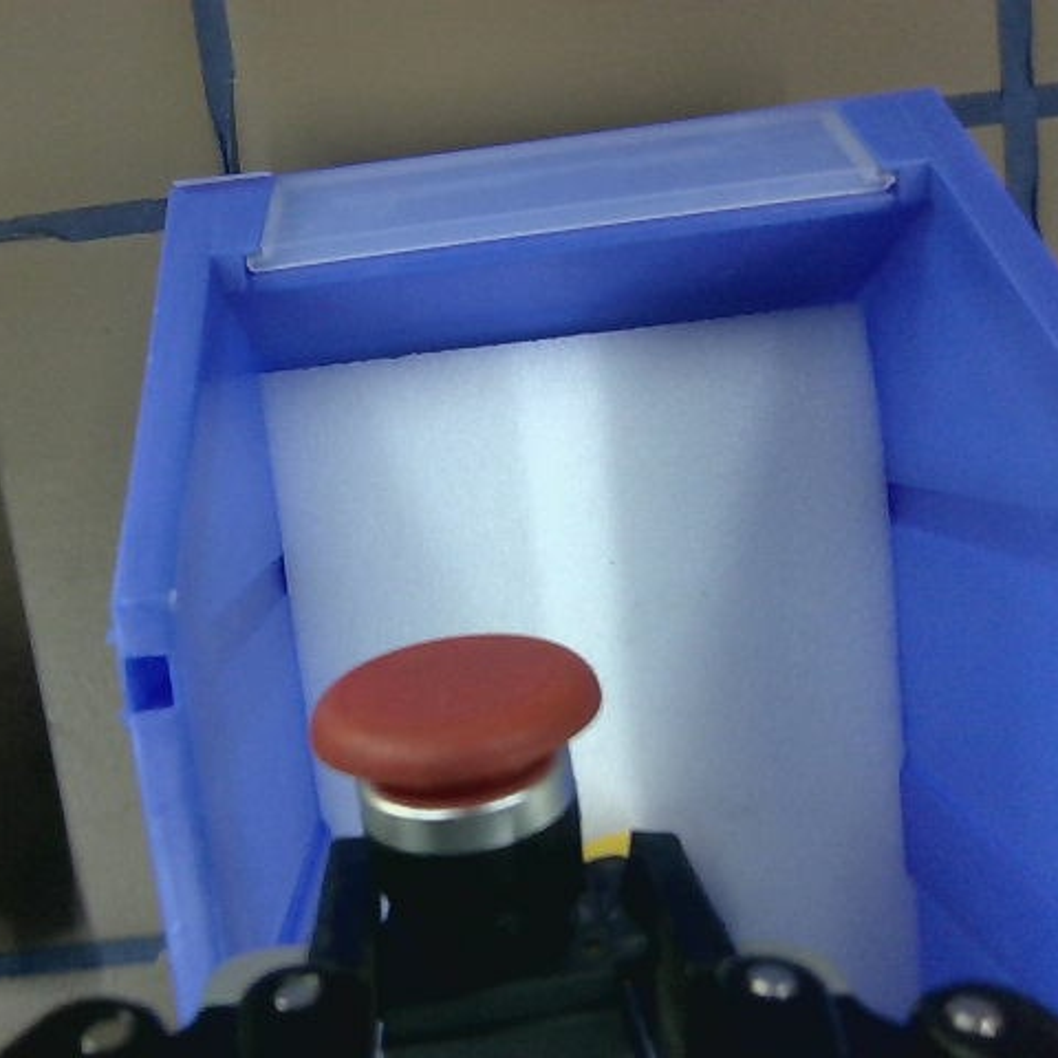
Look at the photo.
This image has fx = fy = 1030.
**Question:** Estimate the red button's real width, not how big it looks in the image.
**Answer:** About 4.2cm, judging by the image.

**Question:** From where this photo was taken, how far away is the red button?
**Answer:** Depth: 14.4cm.

